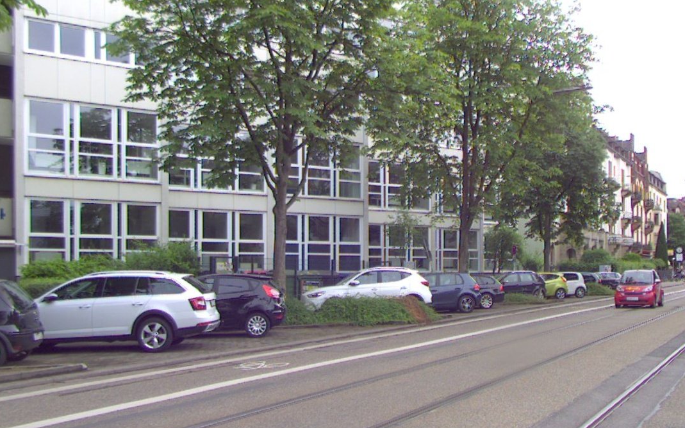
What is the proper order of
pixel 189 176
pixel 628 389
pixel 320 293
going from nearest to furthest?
pixel 628 389
pixel 320 293
pixel 189 176

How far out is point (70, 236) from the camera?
982 inches

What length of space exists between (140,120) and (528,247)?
38.8 meters

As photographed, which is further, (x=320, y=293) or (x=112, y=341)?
(x=320, y=293)

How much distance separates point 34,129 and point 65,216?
3.38 metres

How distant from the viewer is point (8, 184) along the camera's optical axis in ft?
92.9

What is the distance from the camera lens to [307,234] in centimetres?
3508

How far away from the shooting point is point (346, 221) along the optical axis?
34.8 meters

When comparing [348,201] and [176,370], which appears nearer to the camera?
[176,370]

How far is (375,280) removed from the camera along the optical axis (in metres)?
20.1

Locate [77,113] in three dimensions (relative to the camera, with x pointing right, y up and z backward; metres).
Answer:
(-11.71, 4.23, -28.30)

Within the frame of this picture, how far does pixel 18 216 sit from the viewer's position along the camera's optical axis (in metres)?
24.0

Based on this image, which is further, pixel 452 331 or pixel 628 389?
pixel 452 331

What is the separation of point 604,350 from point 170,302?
7862 mm

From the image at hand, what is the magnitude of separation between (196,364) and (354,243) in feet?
79.2

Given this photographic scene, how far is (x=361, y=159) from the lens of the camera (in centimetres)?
3377

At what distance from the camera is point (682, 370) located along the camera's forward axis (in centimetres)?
850

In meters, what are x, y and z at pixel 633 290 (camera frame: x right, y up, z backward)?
(11.83, -3.00, -25.48)

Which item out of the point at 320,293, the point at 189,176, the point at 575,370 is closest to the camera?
the point at 575,370

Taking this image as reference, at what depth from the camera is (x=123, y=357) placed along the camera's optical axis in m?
10.1

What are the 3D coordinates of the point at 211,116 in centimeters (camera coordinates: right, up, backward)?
(-330, 231, -1604)

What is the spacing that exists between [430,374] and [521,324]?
309 inches

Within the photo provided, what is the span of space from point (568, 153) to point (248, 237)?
61.0 ft
